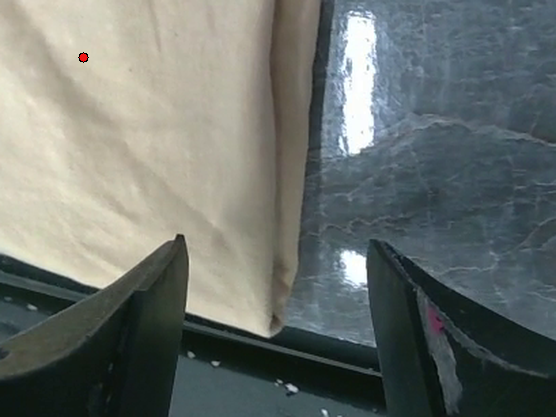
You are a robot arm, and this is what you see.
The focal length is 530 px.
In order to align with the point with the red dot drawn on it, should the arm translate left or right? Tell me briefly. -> left
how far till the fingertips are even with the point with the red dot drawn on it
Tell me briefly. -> 0.064 m forward.
